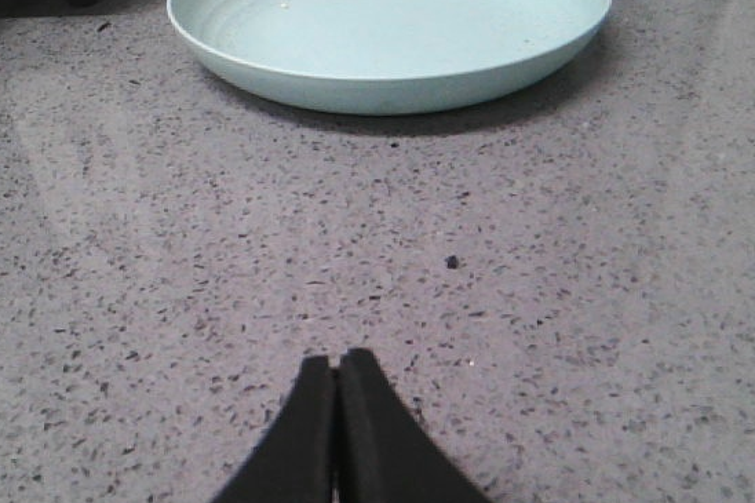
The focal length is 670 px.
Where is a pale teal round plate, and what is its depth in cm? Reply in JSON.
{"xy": [391, 15], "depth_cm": 35.2}
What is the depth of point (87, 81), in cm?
30.8
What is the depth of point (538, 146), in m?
0.25
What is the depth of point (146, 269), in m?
0.20
